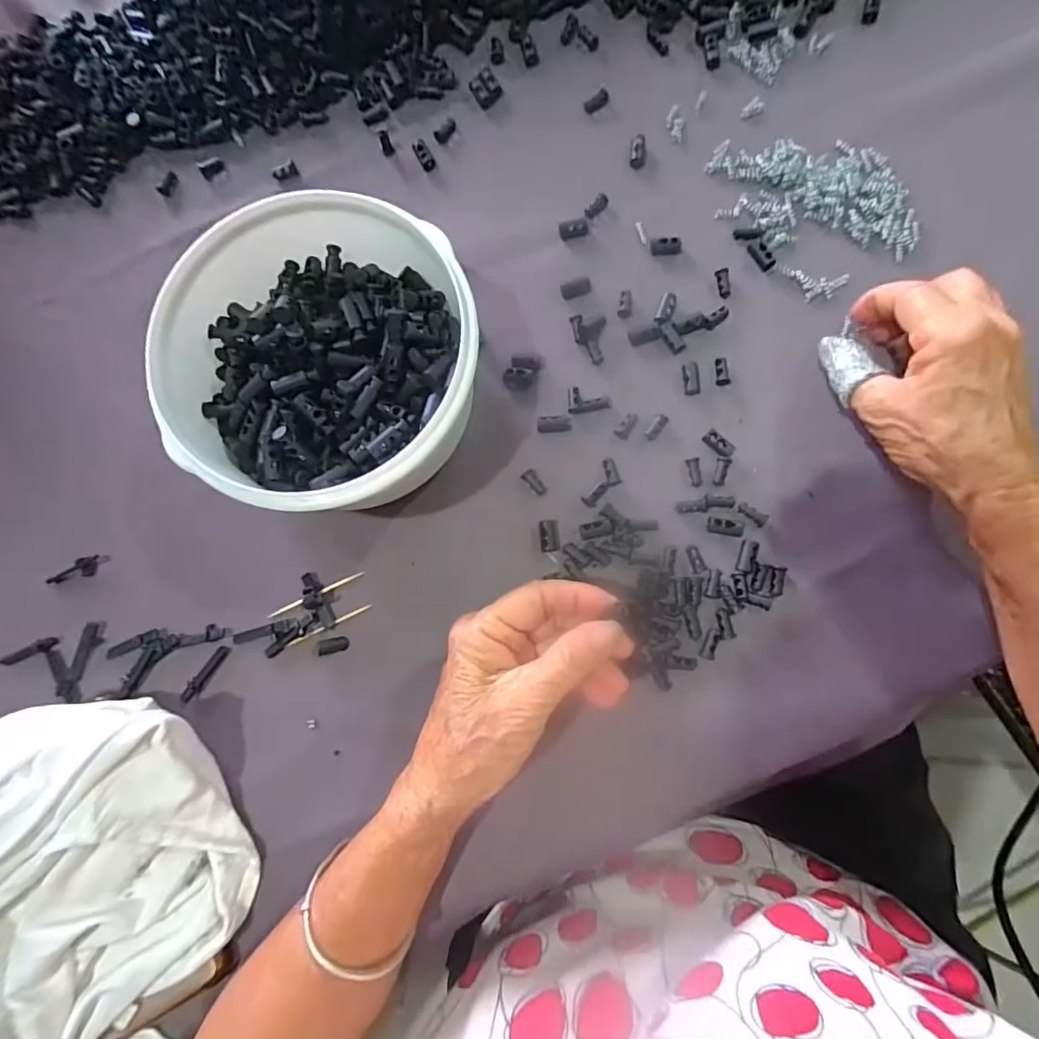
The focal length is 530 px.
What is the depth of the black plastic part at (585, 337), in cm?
32.6
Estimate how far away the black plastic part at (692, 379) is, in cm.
32.0
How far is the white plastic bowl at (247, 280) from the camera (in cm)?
29.9
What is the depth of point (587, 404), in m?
0.320
